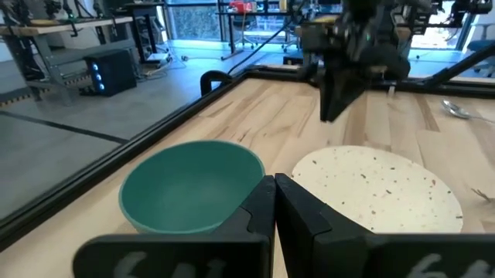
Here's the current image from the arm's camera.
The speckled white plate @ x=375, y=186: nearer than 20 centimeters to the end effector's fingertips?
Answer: no
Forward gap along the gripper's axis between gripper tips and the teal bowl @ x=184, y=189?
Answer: Looks like 18.0 centimeters.
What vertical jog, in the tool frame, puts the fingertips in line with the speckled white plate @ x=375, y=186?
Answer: It's 11.8 centimeters down.
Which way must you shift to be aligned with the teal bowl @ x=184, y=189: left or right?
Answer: That's left.
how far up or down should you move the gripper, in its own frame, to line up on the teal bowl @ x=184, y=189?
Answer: Move the gripper 11.0 centimeters down.
